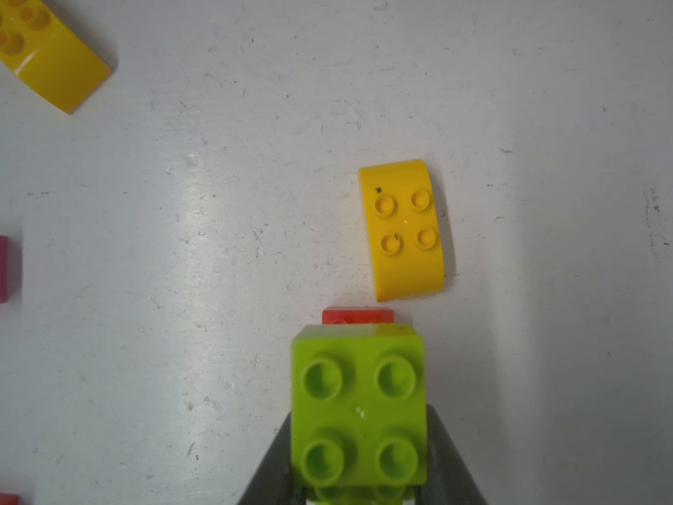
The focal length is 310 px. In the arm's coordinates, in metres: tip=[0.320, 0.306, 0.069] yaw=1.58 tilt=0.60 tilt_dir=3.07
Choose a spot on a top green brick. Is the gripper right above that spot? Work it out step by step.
Top green brick: at (357, 377)
Going straight down, the gripper lands at: (349, 420)
Gap right in the picture ≈ -0.001 m
Gap up in the picture ≈ 0.019 m
Picture right, in the arm's axes = (cos(yaw), sin(yaw)) = (cos(1.58), sin(1.58)) = (-0.009, 1.000)
Picture up, in the arm's axes = (-sin(yaw), cos(yaw)) = (-1.000, -0.009)
Move = gap right * picture right + gap up * picture up = -0.001 * (-0.009, 1.000) + 0.019 * (-1.000, -0.009) = (-0.019, -0.001) m
New position = tip + move = (0.320, 0.306) + (-0.019, -0.001) = (0.301, 0.305) m
Length of the move = sqrt((-0.019)^2 + (-0.001)^2) = 0.019 m
Lined up (within 0.02 m)? 0.019 < 0.02, so yes
